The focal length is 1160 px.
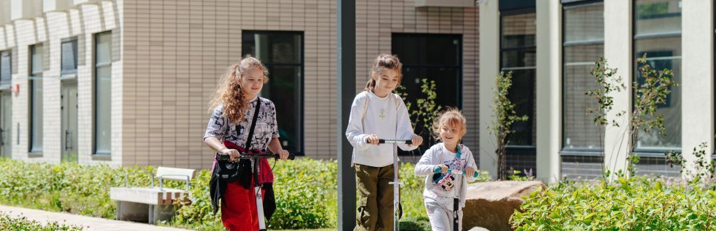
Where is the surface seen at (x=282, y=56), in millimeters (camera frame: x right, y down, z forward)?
(-1382, -1086, 21421)

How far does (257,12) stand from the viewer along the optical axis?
2108 cm

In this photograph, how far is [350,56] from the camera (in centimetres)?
1173

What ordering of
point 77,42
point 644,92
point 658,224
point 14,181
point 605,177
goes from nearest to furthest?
point 658,224, point 605,177, point 644,92, point 14,181, point 77,42

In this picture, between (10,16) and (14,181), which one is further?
(10,16)

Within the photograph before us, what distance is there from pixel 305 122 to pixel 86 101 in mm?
4513

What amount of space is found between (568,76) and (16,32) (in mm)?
14013

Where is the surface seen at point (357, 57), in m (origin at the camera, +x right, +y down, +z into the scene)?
(-0.02, -1.06, 21.11)

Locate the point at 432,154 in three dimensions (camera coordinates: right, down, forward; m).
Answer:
(0.53, 0.28, 8.32)

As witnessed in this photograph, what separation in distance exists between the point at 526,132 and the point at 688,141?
3.69 metres

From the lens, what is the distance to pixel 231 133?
25.7ft

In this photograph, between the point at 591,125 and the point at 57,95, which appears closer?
the point at 591,125

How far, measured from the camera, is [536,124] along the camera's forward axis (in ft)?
63.8

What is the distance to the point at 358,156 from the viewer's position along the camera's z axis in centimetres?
833

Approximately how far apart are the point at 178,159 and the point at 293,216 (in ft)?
24.5

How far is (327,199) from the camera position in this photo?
1683cm

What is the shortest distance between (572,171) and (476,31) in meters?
4.66

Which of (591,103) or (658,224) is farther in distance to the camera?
(591,103)

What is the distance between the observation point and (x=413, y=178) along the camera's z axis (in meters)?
16.7

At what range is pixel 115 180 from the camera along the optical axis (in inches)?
697

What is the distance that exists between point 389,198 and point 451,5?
13.4 m

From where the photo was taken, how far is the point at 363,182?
8320 millimetres

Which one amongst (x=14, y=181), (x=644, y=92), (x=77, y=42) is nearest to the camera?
(x=644, y=92)
